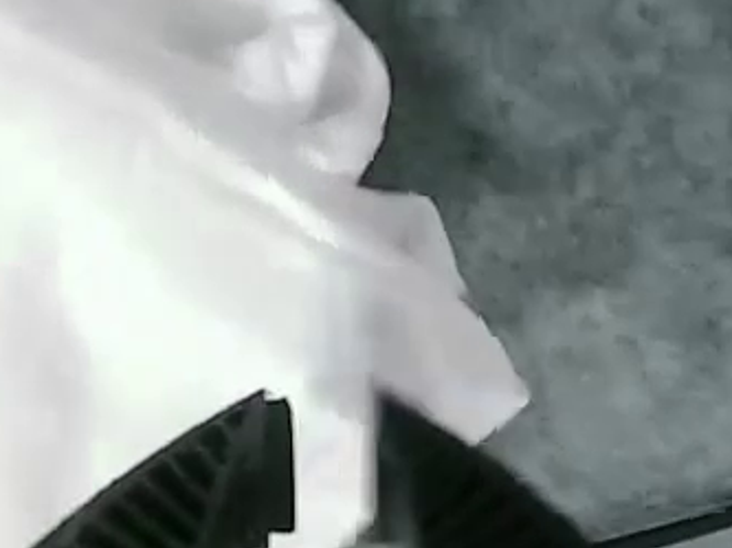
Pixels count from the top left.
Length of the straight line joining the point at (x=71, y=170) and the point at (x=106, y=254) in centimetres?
1.3 cm

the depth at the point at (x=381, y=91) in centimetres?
13.1 cm

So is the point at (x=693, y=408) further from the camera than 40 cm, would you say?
nope

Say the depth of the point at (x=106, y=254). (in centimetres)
13.7 cm

